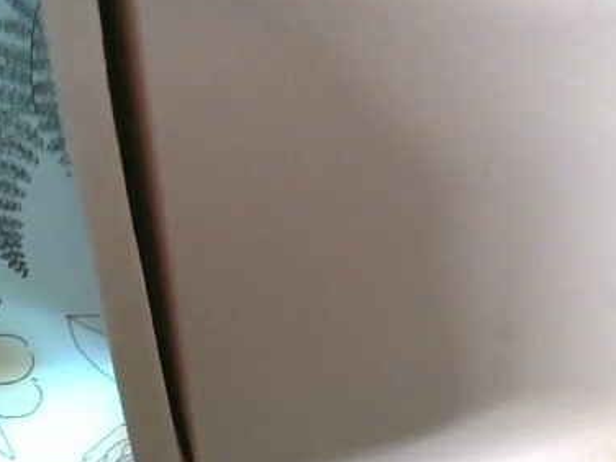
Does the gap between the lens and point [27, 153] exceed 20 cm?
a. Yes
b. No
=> b.
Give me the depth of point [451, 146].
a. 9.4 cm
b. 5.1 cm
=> a.
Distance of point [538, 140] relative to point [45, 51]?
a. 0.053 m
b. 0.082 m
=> b.
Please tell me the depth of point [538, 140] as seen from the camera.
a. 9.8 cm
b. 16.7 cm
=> a.
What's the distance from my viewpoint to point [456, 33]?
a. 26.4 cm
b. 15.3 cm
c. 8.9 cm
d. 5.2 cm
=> c.
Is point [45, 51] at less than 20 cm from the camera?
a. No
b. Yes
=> b.
